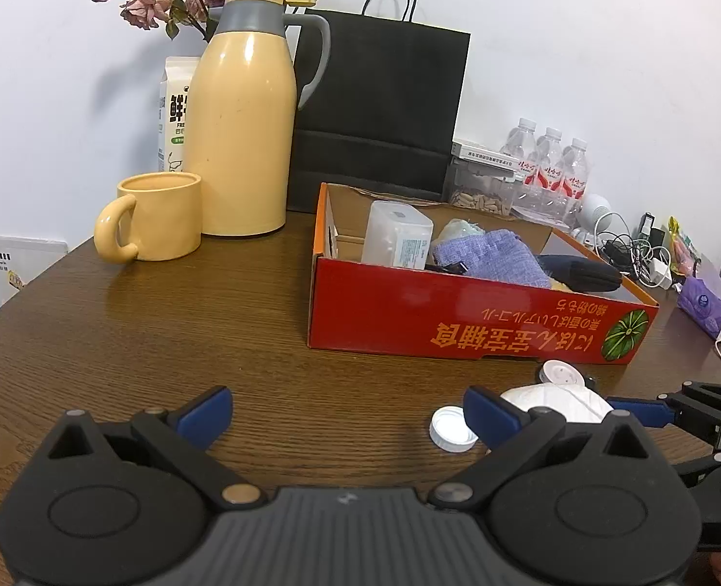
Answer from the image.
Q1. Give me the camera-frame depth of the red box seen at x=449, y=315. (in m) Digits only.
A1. 0.246

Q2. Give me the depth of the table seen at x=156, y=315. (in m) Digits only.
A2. 0.259

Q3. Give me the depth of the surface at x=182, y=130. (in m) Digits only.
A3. 0.424

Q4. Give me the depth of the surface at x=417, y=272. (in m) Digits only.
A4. 0.227

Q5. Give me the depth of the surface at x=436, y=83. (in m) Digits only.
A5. 0.469

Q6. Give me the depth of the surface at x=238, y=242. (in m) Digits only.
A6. 0.408

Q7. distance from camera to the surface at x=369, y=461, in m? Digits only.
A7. 0.179

